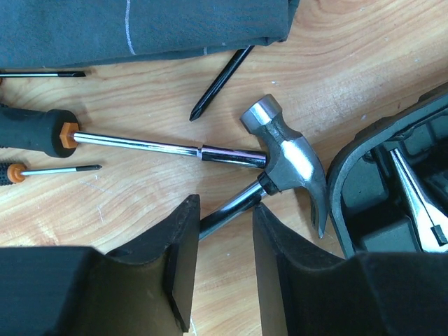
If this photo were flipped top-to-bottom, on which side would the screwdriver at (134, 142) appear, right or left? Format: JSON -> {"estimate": "left"}
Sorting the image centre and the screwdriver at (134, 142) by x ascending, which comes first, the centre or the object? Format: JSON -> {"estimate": "the object"}
